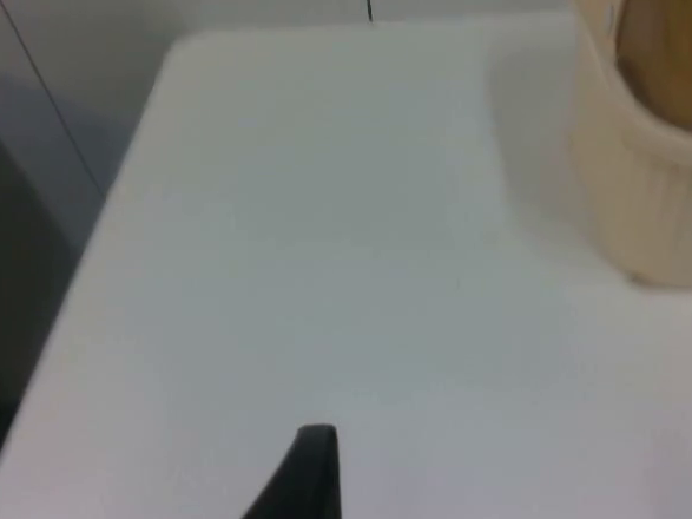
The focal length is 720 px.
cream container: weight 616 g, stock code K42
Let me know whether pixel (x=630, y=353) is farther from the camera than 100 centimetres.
no
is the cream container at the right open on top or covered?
It looks open on top, with its brownish inside showing.
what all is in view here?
A white table, part of a cream round-sided container, a dark tip at the bottom edge that's probably the gripper, and grey panels behind the table.
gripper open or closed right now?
Can't tell, only one dark tip is in view
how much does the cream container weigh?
The cream container weighs 616 g.
